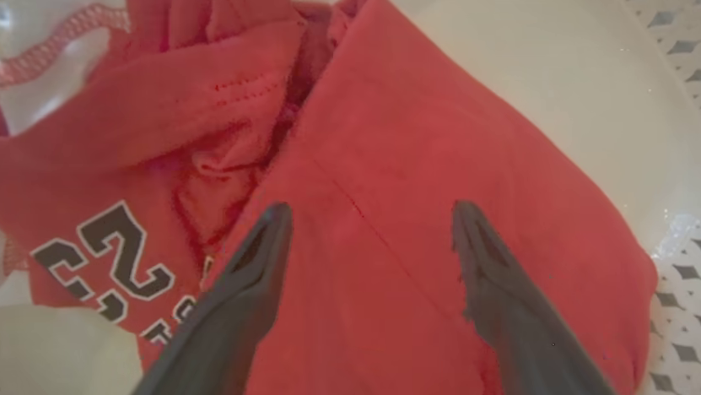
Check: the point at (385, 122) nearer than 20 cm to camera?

yep

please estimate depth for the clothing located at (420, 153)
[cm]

around 13.5 cm

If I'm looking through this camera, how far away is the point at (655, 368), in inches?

around 5.3 in

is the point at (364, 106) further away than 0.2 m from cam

nope

